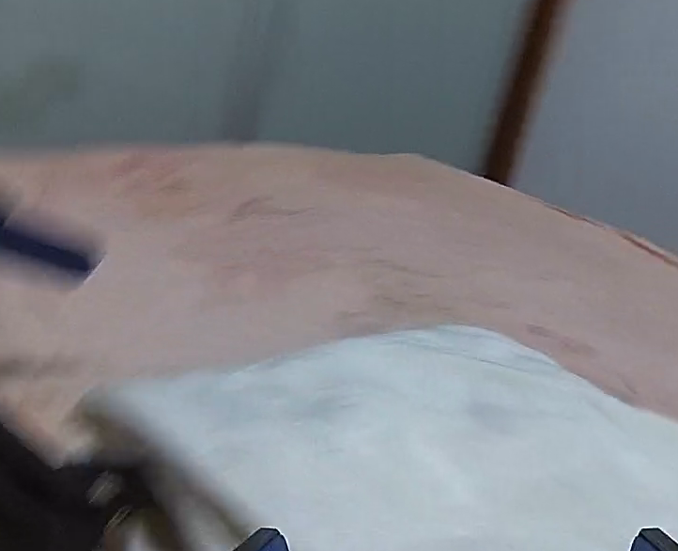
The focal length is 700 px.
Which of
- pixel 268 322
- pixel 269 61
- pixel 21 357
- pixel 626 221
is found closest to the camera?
pixel 21 357

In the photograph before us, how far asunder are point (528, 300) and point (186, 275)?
0.271 meters

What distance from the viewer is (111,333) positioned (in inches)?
13.68

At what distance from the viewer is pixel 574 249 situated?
71.6cm

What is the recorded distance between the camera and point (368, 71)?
144.4cm

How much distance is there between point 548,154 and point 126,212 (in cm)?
152.2

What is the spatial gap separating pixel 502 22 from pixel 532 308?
1.354 m

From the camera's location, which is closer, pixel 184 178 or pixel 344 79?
pixel 184 178

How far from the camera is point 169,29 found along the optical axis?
1.092 meters

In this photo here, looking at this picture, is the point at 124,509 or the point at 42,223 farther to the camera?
the point at 42,223

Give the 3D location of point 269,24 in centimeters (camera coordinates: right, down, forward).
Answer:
(-14.0, -45.7, 122.6)

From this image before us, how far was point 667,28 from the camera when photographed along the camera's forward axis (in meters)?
1.556

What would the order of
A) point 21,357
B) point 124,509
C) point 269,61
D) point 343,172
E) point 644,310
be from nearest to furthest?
1. point 124,509
2. point 21,357
3. point 644,310
4. point 343,172
5. point 269,61

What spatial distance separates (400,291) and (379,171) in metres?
0.348

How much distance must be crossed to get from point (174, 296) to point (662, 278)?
548 millimetres

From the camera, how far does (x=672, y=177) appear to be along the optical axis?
5.187 ft

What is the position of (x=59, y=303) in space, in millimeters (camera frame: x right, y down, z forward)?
(-155, 11, 365)

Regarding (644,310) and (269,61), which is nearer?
(644,310)

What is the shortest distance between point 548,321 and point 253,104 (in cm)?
89.6

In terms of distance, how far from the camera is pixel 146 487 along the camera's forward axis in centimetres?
20.8

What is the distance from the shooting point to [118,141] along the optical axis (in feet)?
3.642

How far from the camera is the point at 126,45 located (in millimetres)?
1050

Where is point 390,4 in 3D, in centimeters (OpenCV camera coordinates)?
(8.8, -57.3, 140.3)
